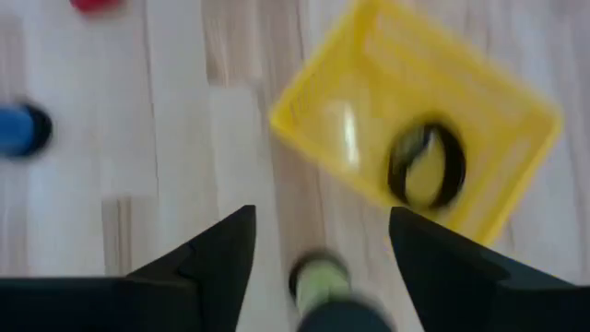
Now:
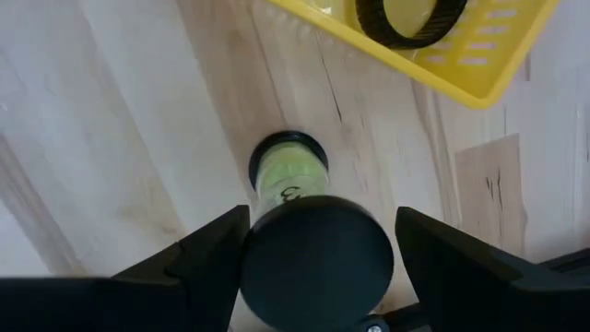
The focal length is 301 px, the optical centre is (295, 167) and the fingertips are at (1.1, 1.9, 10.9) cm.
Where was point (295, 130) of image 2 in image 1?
[332, 255]
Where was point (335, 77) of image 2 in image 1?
[368, 226]
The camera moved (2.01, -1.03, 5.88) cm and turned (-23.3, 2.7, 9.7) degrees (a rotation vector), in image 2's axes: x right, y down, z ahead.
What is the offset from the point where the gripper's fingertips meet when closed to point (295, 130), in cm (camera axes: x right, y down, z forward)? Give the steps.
Same point in image 1: (332, 255)
Lens distortion: small
With the camera's turn undone = (332, 255) rotated by (23.3, -2.7, -9.7) degrees = (320, 124)
Parallax in x = 320 - 295 = 25 px
Pixels from centre = 320 - 295 = 25 px
Depth = (focal length · move right - pixels from centre · move ahead) / parallax = (301 · 2.01 - 25 · 5.88) / 25 = (605.01 - 147) / 25 = 458.01 / 25 = 18.3 cm
Right of the camera = (x - centre x) · depth / focal length = (295 - 295) · 18.3 / 301 = 0.0 cm
Down from the camera = (y - centre y) · depth / focal length = (130 - 167) · 18.3 / 301 = -2.2 cm
From the fingertips = (right, down, depth) - fingertips = (0.0, -2.2, 18.3) - (1.1, 1.9, 10.9) = (-1.1, -4.1, 7.4) cm
Between the fingers? no
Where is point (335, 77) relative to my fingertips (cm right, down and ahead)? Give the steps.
Same point in image 1: (368, 226)
Lens distortion: small
With the camera's turn undone = (368, 226) rotated by (23.3, -2.7, -9.7) degrees = (352, 90)
Parallax in x = 352 - 335 = 17 px
Pixels from centre = 352 - 295 = 57 px
Depth = (focal length · move right - pixels from centre · move ahead) / parallax = (301 · 2.01 - 57 · 5.88) / 17 = (605.01 - 335.16) / 17 = 269.85 / 17 = 15.9 cm
Right of the camera = (x - centre x) · depth / focal length = (335 - 295) · 15.9 / 301 = 2.1 cm
Down from the camera = (y - centre y) · depth / focal length = (77 - 167) · 15.9 / 301 = -4.8 cm
From the fingertips = (right, down, depth) - fingertips = (2.1, -4.8, 15.9) - (1.1, 1.9, 10.9) = (1.0, -6.7, 5.0) cm
Between the fingers? no
